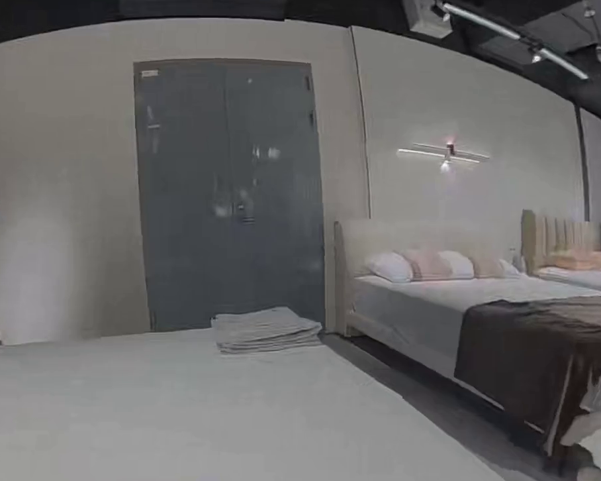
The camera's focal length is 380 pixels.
**Question:** Next: the spot at pixel [445, 368] or the spot at pixel [438, 213], which is closer to the camera?
**Answer:** spot at pixel [445, 368]

**Question:** Which one's nearer, the spot at pixel [413, 110] or the spot at pixel [238, 232]?
**Answer:** spot at pixel [238, 232]

**Question:** What depth does the camera see the spot at pixel [40, 63] at (m)? No need to be exact. Digits only.
**Answer:** 2.4

**Question:** Find the distance between the spot at pixel [28, 270] and the camera. (in m) No need to be exact. Digits only.
**Answer:** 2.3

**Question:** How much is the distance from the spot at pixel [445, 368] to the spot at pixel [238, 232] (m)? No need to be exact. Digits only.
**Answer:** 1.8

**Question:** Could you estimate how far the spot at pixel [510, 284] is from the camera (m)? No need to be exact. Digits only.
**Answer:** 2.5

